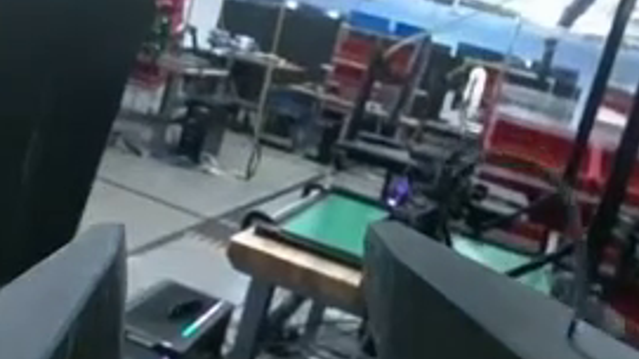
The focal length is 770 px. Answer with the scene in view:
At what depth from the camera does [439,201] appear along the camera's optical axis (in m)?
1.915

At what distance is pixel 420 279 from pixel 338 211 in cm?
247.5

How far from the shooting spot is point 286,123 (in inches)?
252.95

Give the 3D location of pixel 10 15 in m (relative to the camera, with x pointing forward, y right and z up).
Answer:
(3.036, -1.307, 0.692)

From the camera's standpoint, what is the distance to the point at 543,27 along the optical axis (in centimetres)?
571.6

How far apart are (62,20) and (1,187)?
0.776 metres

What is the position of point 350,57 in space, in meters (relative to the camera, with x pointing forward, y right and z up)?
(6.131, 0.218, 0.966)

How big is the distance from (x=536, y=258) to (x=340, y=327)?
45.11 inches

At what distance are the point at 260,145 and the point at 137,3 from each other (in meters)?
3.100

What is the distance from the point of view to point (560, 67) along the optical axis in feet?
18.303

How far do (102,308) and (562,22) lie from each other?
19.725ft

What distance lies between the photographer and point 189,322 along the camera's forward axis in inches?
83.75

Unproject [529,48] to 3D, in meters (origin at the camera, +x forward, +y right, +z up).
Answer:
(5.687, 1.452, 0.938)

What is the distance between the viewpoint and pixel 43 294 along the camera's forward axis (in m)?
0.077

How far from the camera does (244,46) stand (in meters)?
6.265

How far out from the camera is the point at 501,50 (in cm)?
572.8

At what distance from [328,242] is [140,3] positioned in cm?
185.8

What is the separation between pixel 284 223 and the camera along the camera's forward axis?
2190 mm
